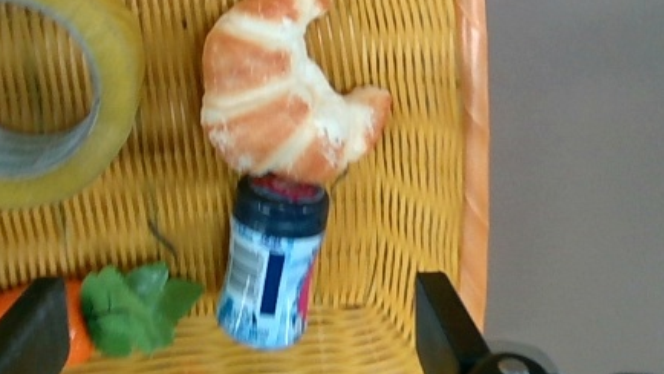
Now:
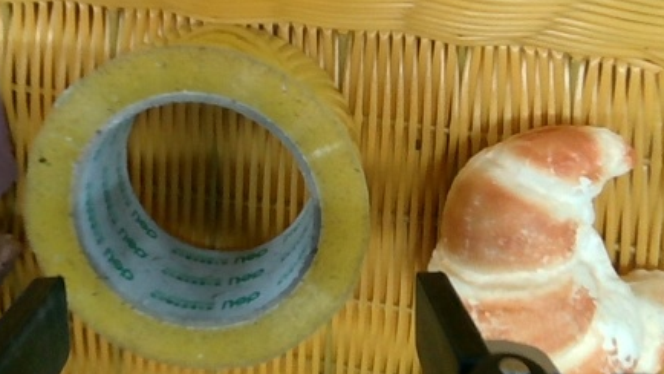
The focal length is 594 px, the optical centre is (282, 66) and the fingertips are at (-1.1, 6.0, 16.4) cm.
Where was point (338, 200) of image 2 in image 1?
[107, 58]
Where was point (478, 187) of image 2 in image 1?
[215, 38]
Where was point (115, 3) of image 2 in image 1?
out of view
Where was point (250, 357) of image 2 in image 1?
[67, 190]
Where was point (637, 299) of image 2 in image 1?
[346, 104]
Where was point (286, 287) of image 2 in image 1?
[83, 133]
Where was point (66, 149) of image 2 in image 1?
out of view
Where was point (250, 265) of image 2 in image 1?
[67, 136]
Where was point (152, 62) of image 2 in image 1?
out of view
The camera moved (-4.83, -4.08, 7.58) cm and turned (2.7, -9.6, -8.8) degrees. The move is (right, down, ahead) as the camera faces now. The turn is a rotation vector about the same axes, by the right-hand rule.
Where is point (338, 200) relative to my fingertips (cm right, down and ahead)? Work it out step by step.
Match in image 1: (107, 58)
Lens distortion: small
Corrected for the turn = (107, 58) rotated by (-2.7, 9.6, 8.8) degrees = (212, 67)
Disparity in y = 67 - 200 = -133 px
Pixels from centre = 67 - 66 = 1 px
Depth = (focal length × move down - pixels from centre × move ahead) / disparity = (594 × (-4.08) - 1 × 7.58) / (-133) = (-2423.52 - 7.58) / (-133) = -2431.1 / (-133) = 18.3 cm
Right of the camera = (x - centre x) × depth / focal length = (338 - 282) × 18.3 / 594 = 1.7 cm
Down from the camera = (y - centre y) × depth / focal length = (200 - 66) × 18.3 / 594 = 4.1 cm
Offset = (right, down, depth) - fingertips = (1.7, 4.1, 18.3) - (-1.1, 6.0, 16.4) = (2.8, -1.9, 1.9) cm
Is that point where the fingertips would close? no
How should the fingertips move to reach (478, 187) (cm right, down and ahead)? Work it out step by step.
Match in image 1: (215, 38)
Lens distortion: small
Corrected for the turn = (215, 38) rotated by (-2.7, 9.6, 8.8) degrees = (317, 64)
Disparity in x = 317 - 478 = -161 px
Pixels from centre = 317 - 282 = 35 px
Depth = (focal length × move right - pixels from centre × move ahead) / disparity = (594 × (-4.83) - 35 × 7.58) / (-161) = (-2869.02 - 265.3) / (-161) = -3134.32 / (-161) = 19.5 cm
Right of the camera = (x - centre x) × depth / focal length = (478 - 282) × 19.5 / 594 = 6.4 cm
Down from the camera = (y - centre y) × depth / focal length = (187 - 66) × 19.5 / 594 = 4.0 cm
Offset = (right, down, depth) - fingertips = (6.4, 4.0, 19.5) - (-1.1, 6.0, 16.4) = (7.5, -2.0, 3.1) cm
Is that point where the fingertips would close? no
